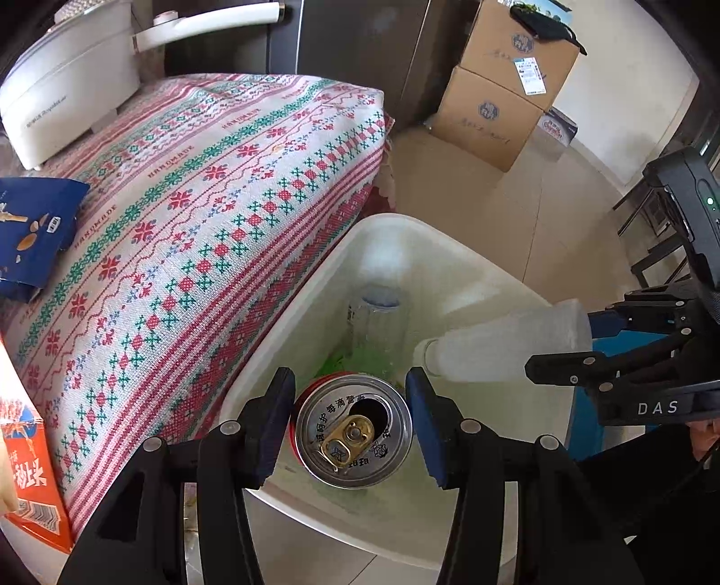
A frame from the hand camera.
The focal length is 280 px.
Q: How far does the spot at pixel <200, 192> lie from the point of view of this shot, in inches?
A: ~5.2 inches.
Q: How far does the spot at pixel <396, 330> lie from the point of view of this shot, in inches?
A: ~10.3 inches.
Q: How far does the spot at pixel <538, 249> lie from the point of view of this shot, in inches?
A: ~27.0 inches.
